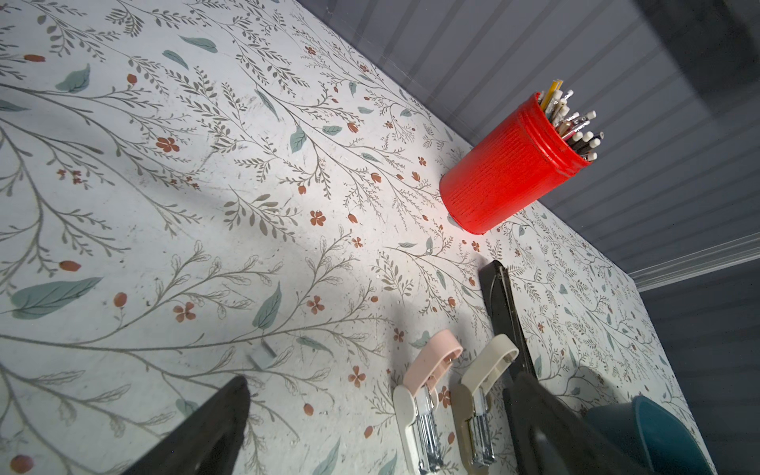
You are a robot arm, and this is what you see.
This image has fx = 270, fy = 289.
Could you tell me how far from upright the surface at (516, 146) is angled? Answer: ~4 degrees.
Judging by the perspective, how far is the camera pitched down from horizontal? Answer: ~46 degrees.
